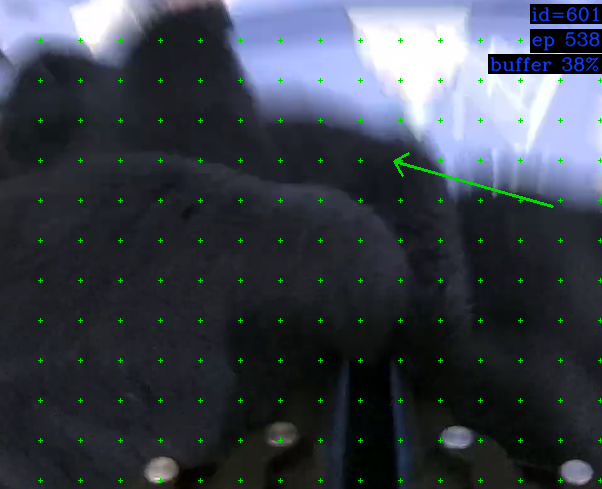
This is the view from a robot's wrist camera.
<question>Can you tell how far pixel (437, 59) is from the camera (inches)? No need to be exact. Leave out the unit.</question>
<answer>7</answer>
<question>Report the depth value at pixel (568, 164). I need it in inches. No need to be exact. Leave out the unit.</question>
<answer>5</answer>
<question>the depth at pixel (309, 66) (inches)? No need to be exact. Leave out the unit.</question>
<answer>8</answer>
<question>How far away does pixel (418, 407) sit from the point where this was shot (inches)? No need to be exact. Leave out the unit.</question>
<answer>3</answer>
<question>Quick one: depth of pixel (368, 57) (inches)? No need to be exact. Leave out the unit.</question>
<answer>8</answer>
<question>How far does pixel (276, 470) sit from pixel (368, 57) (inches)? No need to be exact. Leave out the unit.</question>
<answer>8</answer>
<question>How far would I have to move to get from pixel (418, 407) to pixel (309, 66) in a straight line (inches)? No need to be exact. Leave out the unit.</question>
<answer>8</answer>
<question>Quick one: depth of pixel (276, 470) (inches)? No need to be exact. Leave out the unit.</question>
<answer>3</answer>
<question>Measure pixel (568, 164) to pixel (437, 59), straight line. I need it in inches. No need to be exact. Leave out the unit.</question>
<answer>4</answer>
